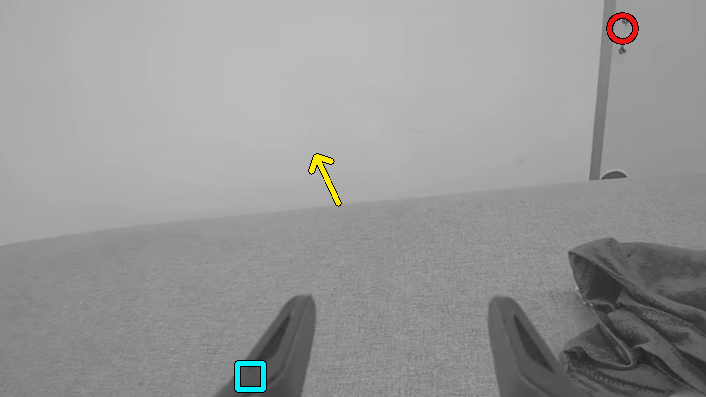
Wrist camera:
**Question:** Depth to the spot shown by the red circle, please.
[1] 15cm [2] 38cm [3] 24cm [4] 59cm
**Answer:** 4

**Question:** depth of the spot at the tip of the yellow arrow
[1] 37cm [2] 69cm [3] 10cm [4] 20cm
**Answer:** 2

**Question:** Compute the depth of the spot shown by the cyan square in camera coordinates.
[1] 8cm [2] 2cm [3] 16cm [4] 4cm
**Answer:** 1

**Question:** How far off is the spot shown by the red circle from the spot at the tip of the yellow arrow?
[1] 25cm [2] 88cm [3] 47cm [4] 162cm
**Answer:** 3

